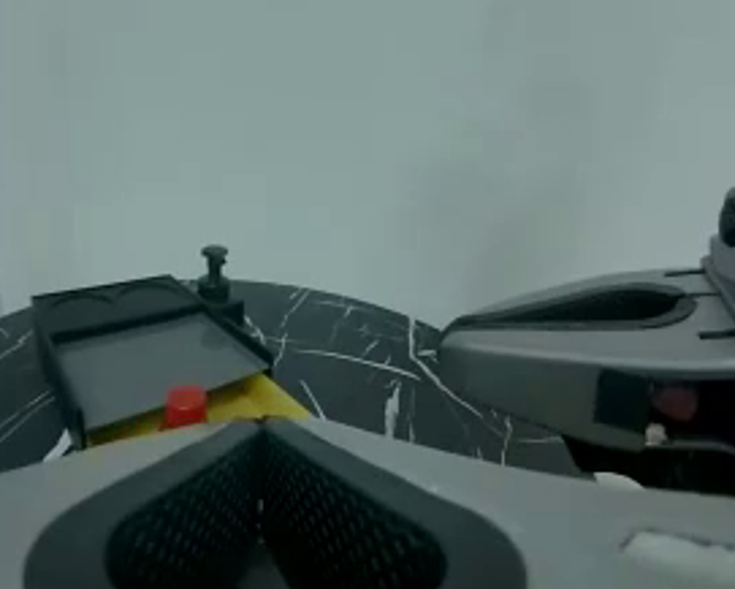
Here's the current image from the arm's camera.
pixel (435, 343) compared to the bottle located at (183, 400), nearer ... bottle located at (183, 400)
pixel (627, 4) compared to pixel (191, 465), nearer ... pixel (191, 465)
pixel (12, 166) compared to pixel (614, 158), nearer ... pixel (614, 158)
